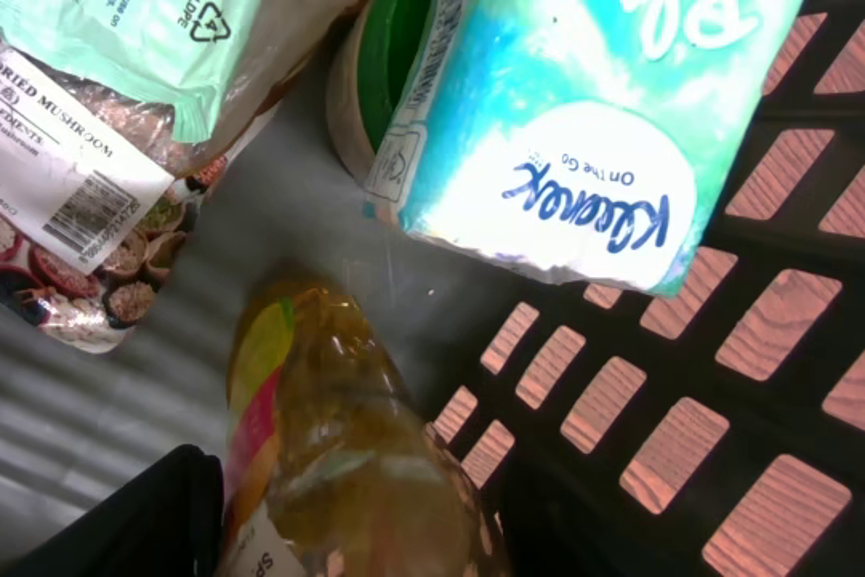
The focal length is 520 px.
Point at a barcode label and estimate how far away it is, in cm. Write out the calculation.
Position in the image: (100, 207)
Endpoints: (71, 197), (115, 236)
Span in the image = sqrt((115 - 71)^2 + (236 - 197)^2) = 59 px
Physical span: about 1.5 cm
Depth = focal length * physical span / span in the image = 520 * 1.5 / 59 = 13.2 cm
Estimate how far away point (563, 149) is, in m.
0.07
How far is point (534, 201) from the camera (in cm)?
7.4
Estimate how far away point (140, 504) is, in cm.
7.0
